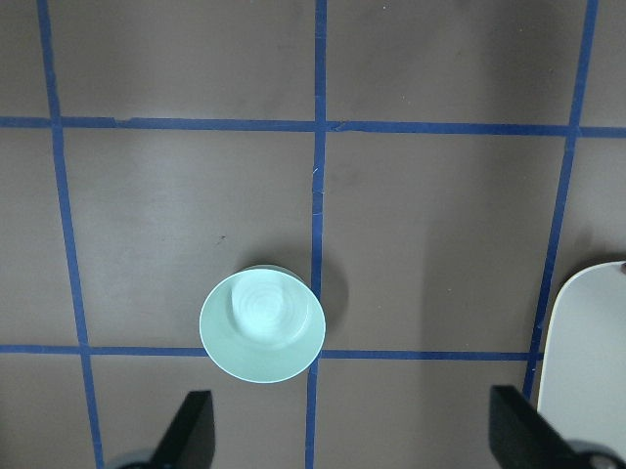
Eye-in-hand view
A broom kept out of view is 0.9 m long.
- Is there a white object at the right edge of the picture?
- Yes, there is.
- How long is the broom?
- 0.9 m
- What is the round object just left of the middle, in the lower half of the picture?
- A pale green bowl
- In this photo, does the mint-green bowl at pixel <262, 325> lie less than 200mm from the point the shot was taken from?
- no
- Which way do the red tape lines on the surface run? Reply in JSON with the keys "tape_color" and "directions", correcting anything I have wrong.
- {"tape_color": "blue, not red", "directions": "some run across the picture and others run roughly up and down it"}
